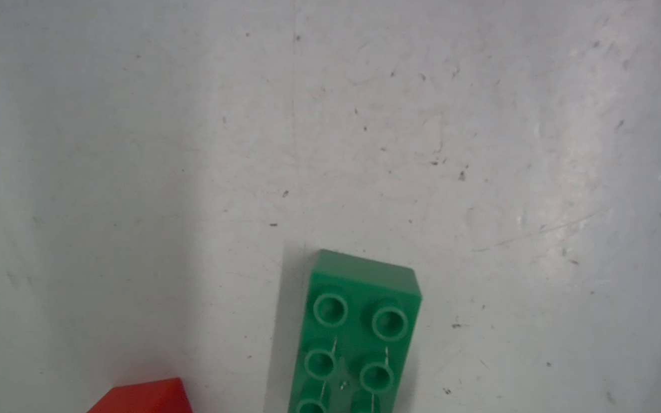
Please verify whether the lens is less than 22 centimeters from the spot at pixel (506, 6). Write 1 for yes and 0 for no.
1
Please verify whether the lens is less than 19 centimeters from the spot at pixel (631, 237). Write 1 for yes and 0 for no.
1
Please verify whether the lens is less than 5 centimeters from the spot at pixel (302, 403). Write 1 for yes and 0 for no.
0
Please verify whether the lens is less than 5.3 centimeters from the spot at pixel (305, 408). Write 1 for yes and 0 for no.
0
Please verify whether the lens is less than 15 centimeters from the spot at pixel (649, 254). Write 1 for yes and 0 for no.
1
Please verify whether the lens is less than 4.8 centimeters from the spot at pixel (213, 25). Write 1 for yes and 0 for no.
0
